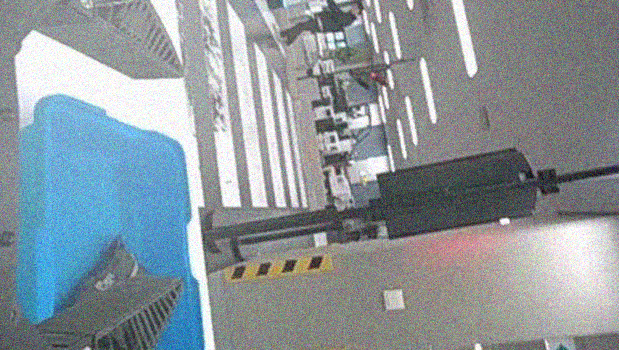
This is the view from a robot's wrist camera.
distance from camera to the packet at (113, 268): 0.40 metres
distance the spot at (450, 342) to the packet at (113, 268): 2.40 metres
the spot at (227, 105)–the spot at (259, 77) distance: 1.54 metres
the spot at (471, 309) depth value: 2.26 metres
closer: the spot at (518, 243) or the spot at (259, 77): the spot at (518, 243)
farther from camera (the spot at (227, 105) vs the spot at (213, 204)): the spot at (227, 105)
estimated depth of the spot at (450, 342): 2.26 metres
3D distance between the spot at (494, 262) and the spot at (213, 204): 1.99 metres
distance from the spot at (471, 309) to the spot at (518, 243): 0.53 metres
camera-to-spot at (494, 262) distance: 2.27 metres
